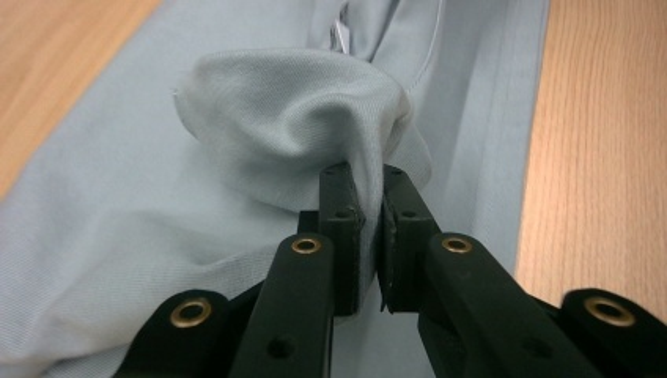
is the camera less than 20 centimeters away from the garment seen at x=291, y=111
Return a boolean. true
Along the optical axis, what's the offset from the surface at x=356, y=243 to the surface at x=593, y=255? 4.8 centimeters
Need to know the nearer one: the surface at x=298, y=142 or the surface at x=192, y=241. the surface at x=298, y=142
Which of the two, the surface at x=51, y=24 or the surface at x=254, y=227, is further from the camera? the surface at x=51, y=24
Estimate the distance from the camera to the surface at x=608, y=211. 13.2 centimeters
I want to know how far the surface at x=608, y=211 is from the garment seen at x=291, y=111. 12.8 centimeters
how far is it the surface at x=51, y=24 to the surface at x=356, y=243 28.7 centimeters
